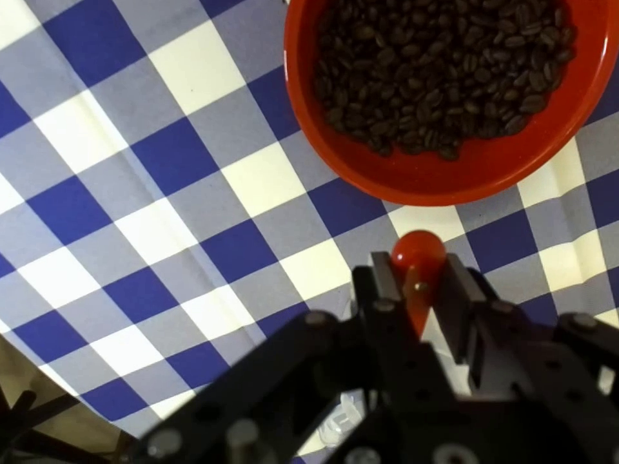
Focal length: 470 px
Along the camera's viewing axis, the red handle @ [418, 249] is 6.2 inches out.
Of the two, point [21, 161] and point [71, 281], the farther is point [71, 281].
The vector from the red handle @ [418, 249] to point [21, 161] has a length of 11.3 inches.
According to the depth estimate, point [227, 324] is 15.5 inches from the camera.
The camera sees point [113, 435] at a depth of 66.8 inches.
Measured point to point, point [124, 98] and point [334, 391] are 9.8 inches apart.
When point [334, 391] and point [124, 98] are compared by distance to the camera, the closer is point [334, 391].
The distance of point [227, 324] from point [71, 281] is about 4.9 inches.
